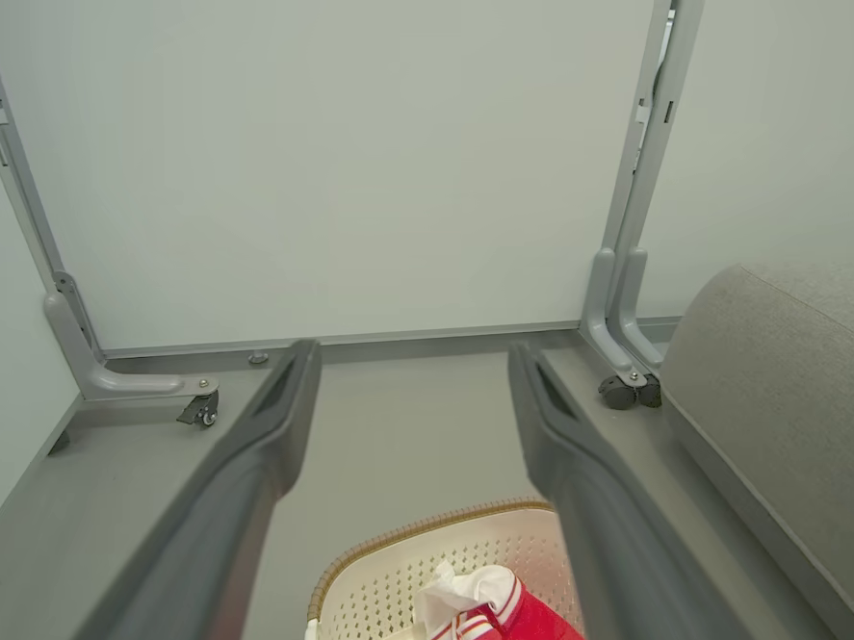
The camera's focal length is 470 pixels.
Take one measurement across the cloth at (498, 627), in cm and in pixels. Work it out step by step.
True size ≈ 14.7 cm
Edge pixels: (426, 627), (571, 627)
Apparent size = 571 - 426 = 145 px
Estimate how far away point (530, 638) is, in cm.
45.3
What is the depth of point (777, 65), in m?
0.756
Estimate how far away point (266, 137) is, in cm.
71.4
